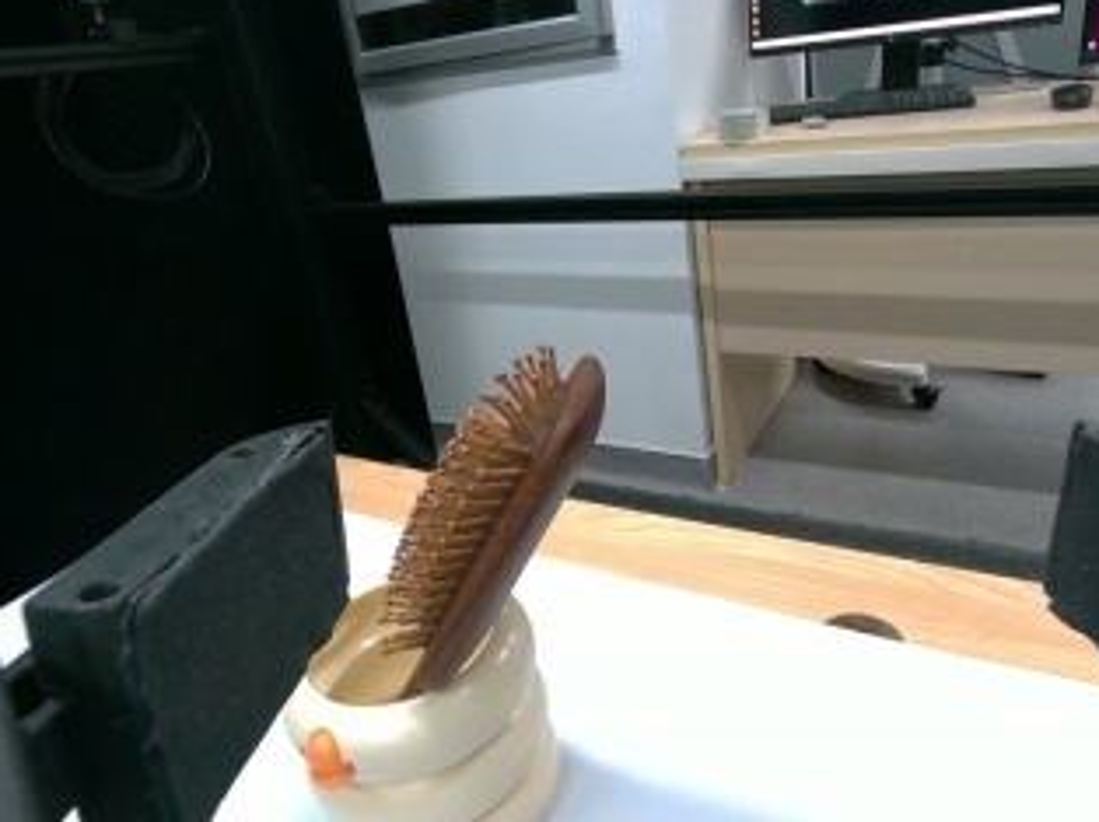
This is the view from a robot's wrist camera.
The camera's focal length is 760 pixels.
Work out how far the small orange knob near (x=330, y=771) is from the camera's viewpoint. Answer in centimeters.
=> 26.8
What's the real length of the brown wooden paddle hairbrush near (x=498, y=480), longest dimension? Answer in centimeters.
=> 10.8
